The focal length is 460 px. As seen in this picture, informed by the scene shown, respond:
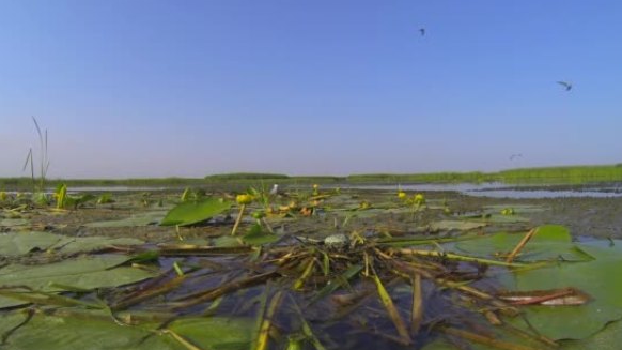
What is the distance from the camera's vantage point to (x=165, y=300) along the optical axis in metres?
2.45

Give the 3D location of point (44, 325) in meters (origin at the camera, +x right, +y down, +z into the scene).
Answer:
(-1.16, 0.65, 1.99)

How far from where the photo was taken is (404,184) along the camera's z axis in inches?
998

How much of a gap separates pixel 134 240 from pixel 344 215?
3.03m

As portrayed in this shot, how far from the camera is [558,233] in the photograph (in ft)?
11.7

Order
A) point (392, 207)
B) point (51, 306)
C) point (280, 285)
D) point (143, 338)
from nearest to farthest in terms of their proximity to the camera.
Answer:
1. point (143, 338)
2. point (51, 306)
3. point (280, 285)
4. point (392, 207)

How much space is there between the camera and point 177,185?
88.8 ft

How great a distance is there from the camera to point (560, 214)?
6.45m

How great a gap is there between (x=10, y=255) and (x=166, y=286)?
1.98 m

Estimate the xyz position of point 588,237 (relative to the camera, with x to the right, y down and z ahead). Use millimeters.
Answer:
(2708, 606, 4479)

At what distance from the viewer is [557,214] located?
6.45 meters

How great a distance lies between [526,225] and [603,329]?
11.4 feet

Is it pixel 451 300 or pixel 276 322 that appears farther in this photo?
pixel 451 300

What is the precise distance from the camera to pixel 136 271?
296 centimetres

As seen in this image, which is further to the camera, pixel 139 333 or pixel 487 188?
pixel 487 188

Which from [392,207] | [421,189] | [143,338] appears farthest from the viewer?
[421,189]

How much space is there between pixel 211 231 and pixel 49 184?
2789cm

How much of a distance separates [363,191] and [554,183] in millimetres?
10584

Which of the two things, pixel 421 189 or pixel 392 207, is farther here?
pixel 421 189

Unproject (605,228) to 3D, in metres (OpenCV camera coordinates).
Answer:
(3.25, 0.59, 5.07)

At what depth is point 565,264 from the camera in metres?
2.66

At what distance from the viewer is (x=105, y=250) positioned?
372cm

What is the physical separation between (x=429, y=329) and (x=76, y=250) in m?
3.03
